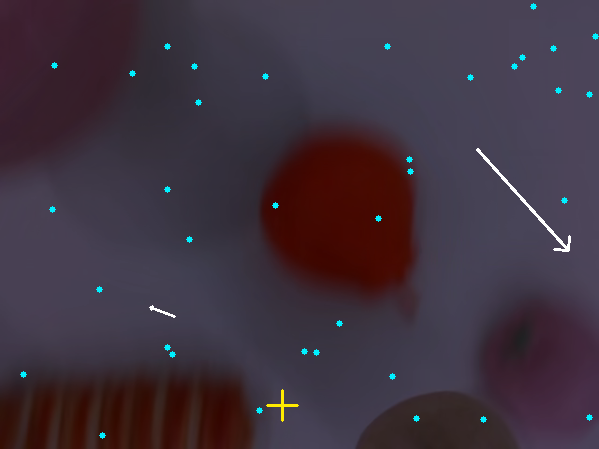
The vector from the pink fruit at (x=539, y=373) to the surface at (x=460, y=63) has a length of 19.0 cm.
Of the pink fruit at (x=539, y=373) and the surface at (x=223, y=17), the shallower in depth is the pink fruit at (x=539, y=373).
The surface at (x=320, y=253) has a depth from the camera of 29.9 cm.
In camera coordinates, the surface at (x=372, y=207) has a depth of 30.3 cm.
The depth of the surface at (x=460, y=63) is 35.6 cm.
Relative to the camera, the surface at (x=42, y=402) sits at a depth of 26.7 cm.
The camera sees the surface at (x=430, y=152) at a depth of 33.8 cm.
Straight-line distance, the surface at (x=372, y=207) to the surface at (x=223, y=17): 16.0 cm.
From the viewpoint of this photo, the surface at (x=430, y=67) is 35.5 cm away.
